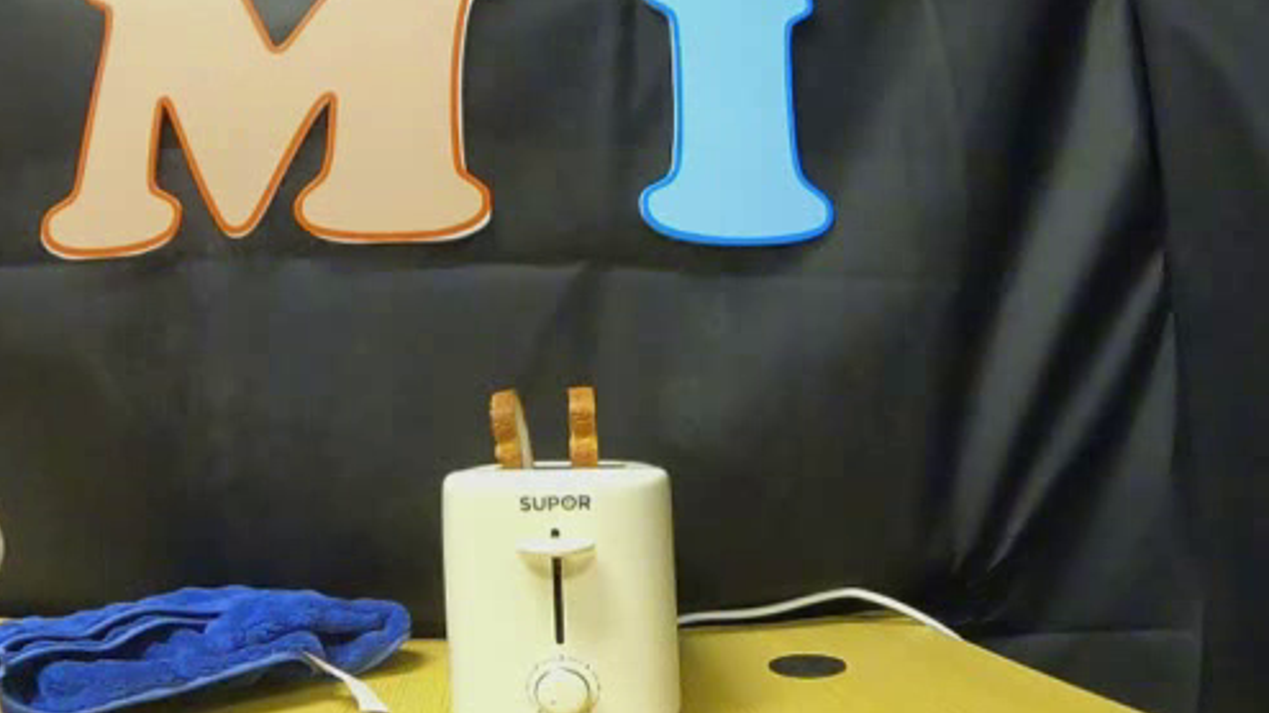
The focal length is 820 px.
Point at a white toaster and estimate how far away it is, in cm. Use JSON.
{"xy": [560, 560], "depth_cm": 43.2}
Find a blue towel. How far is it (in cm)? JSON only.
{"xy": [126, 655], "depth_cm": 44.5}
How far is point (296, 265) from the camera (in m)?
0.599
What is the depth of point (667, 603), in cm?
45.4
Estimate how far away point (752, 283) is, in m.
0.684
